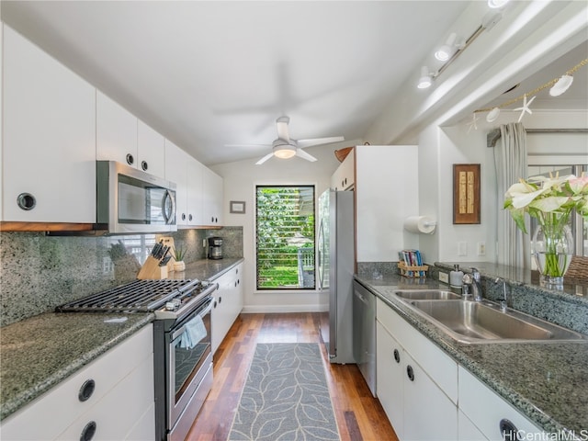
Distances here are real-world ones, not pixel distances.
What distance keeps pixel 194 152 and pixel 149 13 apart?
226 cm

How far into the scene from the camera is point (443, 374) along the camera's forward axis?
1071 mm

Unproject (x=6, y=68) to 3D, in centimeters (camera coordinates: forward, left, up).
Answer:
(93, 106, 56)

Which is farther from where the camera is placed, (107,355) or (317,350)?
(317,350)

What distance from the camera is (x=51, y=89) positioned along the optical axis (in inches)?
43.4

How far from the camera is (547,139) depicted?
2223 mm

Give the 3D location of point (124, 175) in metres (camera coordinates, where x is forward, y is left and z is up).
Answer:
(1.44, 0.97, 0.26)

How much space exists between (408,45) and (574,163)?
1.82 m

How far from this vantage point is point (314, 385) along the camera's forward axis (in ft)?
7.23

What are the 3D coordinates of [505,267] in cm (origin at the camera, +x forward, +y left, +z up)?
(194, -163, -37)

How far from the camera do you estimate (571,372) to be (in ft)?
2.65

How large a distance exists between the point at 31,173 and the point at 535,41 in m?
2.39

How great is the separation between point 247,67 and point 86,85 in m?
0.99

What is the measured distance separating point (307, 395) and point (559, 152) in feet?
9.92

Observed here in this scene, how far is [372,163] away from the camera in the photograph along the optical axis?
2566mm

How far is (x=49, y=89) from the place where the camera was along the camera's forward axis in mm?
1089

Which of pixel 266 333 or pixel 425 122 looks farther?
pixel 266 333

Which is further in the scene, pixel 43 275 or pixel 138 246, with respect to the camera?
pixel 138 246

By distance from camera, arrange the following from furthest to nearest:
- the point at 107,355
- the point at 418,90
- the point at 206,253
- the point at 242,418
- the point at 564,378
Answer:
1. the point at 206,253
2. the point at 418,90
3. the point at 242,418
4. the point at 107,355
5. the point at 564,378

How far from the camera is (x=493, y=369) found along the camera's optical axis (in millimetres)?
832

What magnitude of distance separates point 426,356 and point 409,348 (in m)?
0.19

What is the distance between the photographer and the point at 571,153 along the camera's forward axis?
221 cm

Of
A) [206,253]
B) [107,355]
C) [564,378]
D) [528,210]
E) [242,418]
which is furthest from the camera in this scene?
[206,253]
